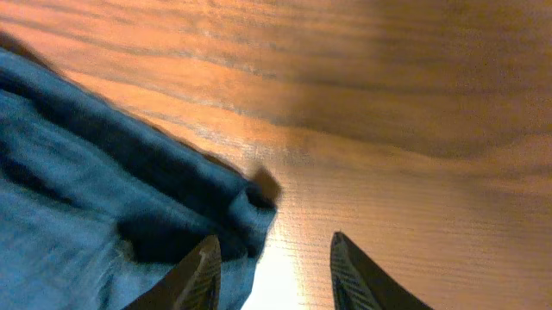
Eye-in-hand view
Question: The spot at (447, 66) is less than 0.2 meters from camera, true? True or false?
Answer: True.

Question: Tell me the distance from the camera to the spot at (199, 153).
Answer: About 0.166 meters.

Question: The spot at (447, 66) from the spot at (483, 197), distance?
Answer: About 0.081 meters.

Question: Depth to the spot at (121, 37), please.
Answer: About 0.163 meters.

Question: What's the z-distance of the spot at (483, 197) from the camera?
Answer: About 0.166 meters.

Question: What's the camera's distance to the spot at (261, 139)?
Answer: About 0.166 meters.

